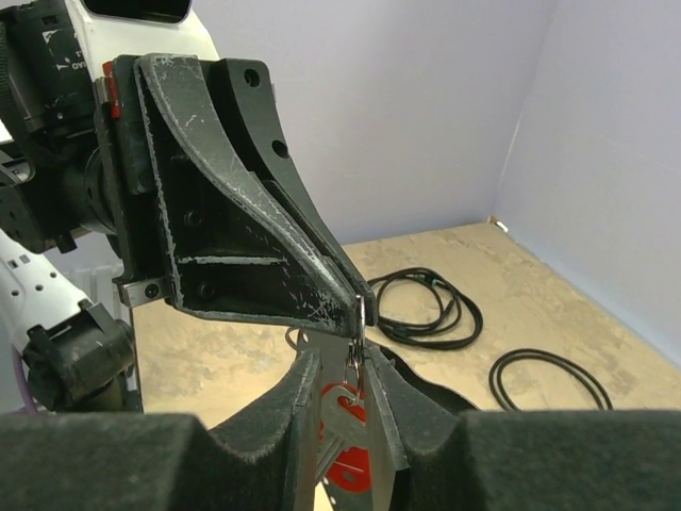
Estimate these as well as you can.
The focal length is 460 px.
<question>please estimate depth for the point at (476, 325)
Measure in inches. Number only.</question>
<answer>27.3</answer>
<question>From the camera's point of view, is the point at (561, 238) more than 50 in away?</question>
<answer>No</answer>
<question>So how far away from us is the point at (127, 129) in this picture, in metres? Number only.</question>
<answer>0.173</answer>
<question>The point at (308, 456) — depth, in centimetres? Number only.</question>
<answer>8.6</answer>
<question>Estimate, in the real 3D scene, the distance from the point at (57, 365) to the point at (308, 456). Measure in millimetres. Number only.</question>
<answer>402</answer>
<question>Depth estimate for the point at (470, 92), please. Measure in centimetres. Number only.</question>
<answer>82.7</answer>
